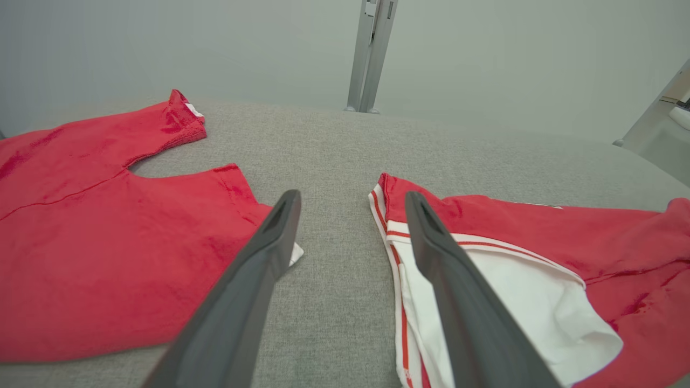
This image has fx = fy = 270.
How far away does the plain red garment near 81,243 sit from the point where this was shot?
0.182 m
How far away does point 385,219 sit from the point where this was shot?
0.227 m
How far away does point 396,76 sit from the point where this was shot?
0.697 m
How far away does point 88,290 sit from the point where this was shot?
0.152 m
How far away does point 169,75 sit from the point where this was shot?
0.639 m
